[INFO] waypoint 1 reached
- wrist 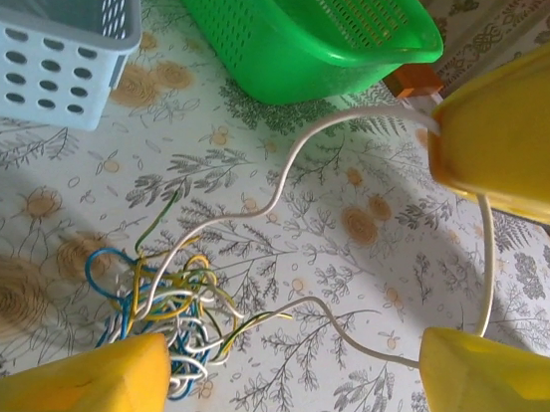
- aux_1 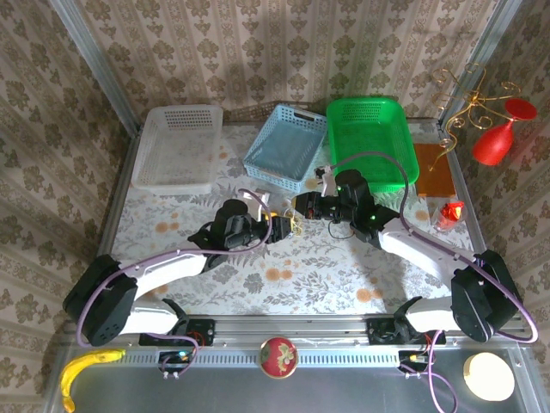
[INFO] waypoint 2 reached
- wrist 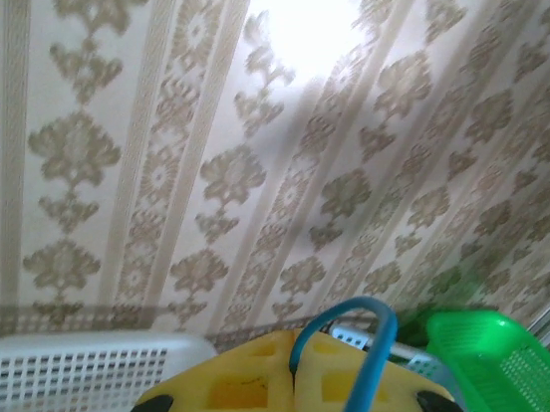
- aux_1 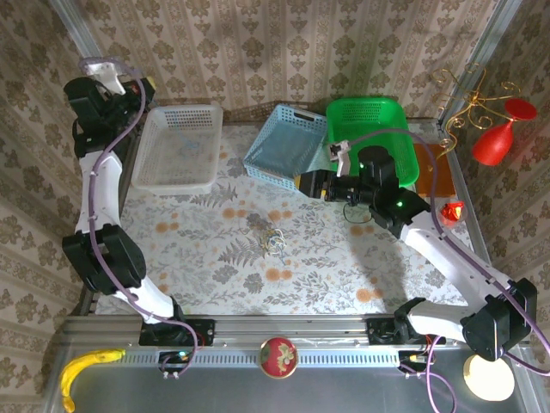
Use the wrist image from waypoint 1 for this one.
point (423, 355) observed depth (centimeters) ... 8.9
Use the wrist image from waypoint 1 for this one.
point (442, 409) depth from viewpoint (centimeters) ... 8.0
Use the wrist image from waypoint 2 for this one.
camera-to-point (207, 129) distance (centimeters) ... 35.5
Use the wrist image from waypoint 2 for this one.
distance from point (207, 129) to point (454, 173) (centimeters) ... 32.4
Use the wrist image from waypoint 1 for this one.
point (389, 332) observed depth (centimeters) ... 29.7
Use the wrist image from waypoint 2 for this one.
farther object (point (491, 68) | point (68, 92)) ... point (491, 68)
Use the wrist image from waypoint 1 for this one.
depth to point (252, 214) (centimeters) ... 28.2
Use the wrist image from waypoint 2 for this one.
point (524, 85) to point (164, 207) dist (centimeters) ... 42.7
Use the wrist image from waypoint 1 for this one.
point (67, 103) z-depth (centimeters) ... 22.6
